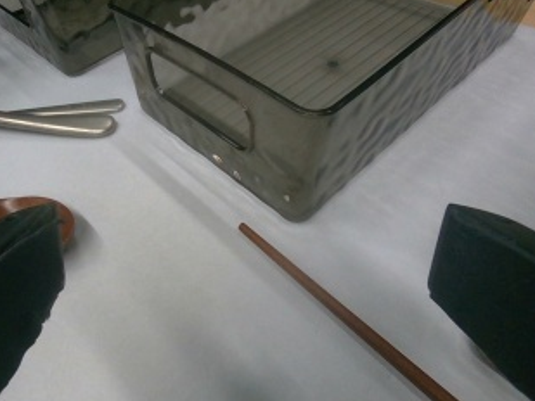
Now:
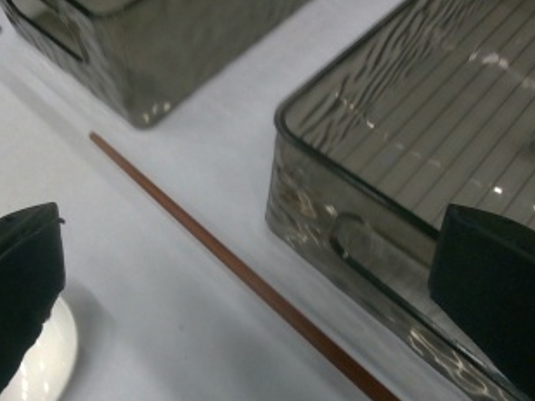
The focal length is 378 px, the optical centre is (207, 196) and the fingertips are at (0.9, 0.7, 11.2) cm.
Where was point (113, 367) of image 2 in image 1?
out of view
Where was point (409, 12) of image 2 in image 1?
out of view
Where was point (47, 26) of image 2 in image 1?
[195, 109]
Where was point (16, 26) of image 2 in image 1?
[148, 105]
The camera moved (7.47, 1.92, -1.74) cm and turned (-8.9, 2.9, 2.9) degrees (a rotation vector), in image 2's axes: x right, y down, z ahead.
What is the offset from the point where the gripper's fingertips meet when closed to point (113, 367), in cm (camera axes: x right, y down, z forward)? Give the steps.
Same point in image 1: out of view, so can't triangulate
Estimated depth: about 16.0 cm
Right of the camera = (x - centre x) * depth / focal length = (113 - 207) * 16.0 / 378 = -4.0 cm
Down from the camera = (y - centre y) * depth / focal length = (367 - 196) * 16.0 / 378 = 7.2 cm
Offset = (right, down, depth) - fingertips = (-4.0, 7.2, 16.0) - (0.9, 0.7, 11.2) = (-4.9, 6.5, 4.8) cm
Would closing now pinch that exact spot? no
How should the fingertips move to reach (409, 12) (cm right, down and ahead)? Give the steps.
Same point in image 1: out of view, so can't triangulate
Estimated depth: about 14.9 cm
Right of the camera = (x - centre x) * depth / focal length = (409 - 207) * 14.9 / 378 = 8.0 cm
Down from the camera = (y - centre y) * depth / focal length = (12 - 196) * 14.9 / 378 = -7.3 cm
Offset = (right, down, depth) - fingertips = (8.0, -7.3, 14.9) - (0.9, 0.7, 11.2) = (7.1, -8.0, 3.7) cm
Would closing now pinch that exact spot? no
